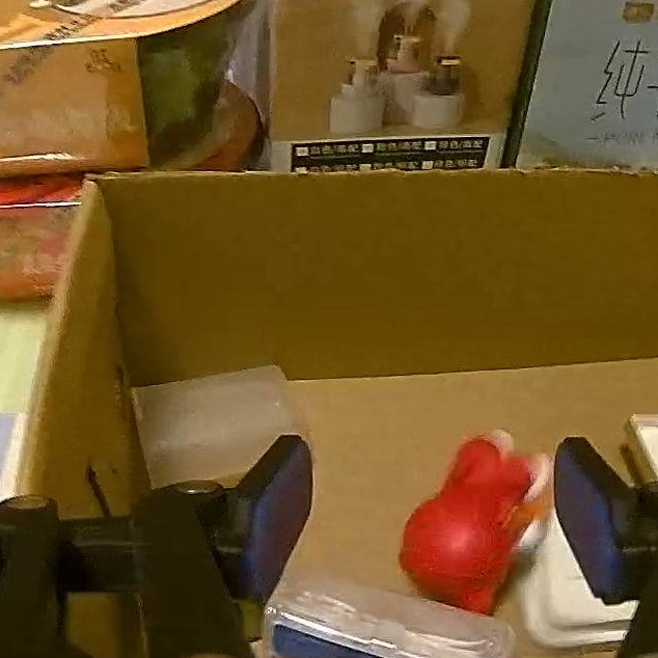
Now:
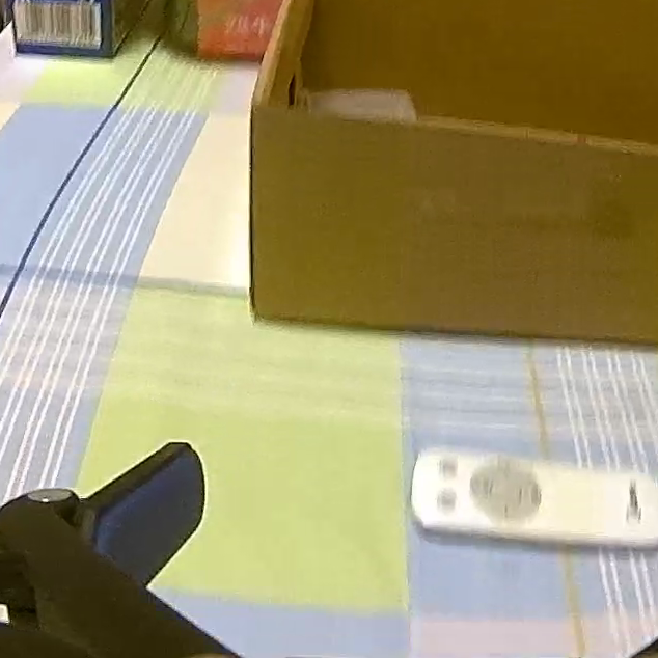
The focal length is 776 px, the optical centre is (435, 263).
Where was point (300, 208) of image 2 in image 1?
out of view
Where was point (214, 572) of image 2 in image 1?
out of view
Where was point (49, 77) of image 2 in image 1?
out of view
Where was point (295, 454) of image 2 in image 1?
out of view
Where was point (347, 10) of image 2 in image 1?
[172, 267]
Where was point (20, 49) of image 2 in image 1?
out of view
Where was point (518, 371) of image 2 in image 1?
out of view
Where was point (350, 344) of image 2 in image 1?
out of view
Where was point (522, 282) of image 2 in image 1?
out of view
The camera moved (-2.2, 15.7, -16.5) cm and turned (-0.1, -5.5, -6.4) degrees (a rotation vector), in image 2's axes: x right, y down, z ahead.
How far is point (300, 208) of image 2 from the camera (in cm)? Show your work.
In image 1: out of view, so can't triangulate
Depth by eye: about 34.3 cm
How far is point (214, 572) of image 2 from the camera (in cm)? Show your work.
In image 1: out of view, so can't triangulate
Depth by eye: about 28.5 cm
